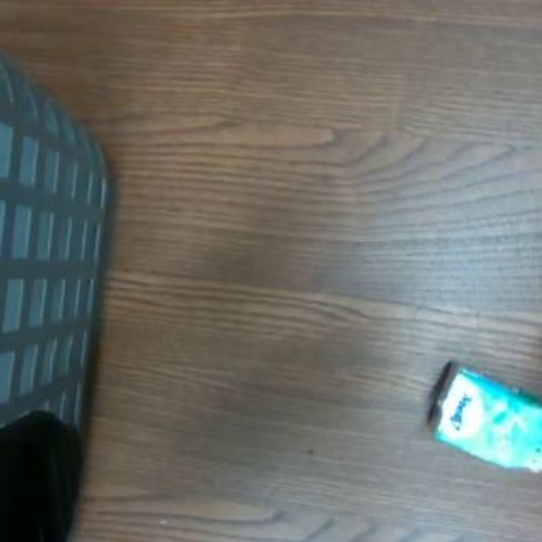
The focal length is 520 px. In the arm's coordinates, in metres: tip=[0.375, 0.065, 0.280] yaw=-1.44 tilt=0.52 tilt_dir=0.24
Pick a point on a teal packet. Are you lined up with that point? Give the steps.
Teal packet: pixel (495, 420)
Going straight down, the gripper lands at: (338, 331)
Gap right in the picture ≈ 0.106 m
Gap up in the picture ≈ -0.056 m
Picture right, in the arm's axes = (cos(yaw), sin(yaw)) = (cos(-1.44), sin(-1.44)) = (0.130, -0.991)
Picture up, in the arm's axes = (-sin(yaw), cos(yaw)) = (0.991, 0.130)
Move = gap right × picture right + gap up × picture up = 0.106 × (0.130, -0.991) + (-0.056) × (0.991, 0.130) = (-0.042, -0.112) m
New position = tip + move = (0.375, 0.065) + (-0.042, -0.112) = (0.333, -0.047) m
Length of the move = √((-0.042)² + (-0.112)²) = 0.120 m
Lined up (within 0.02 m)? 0.120 ≥ 0.02, so no
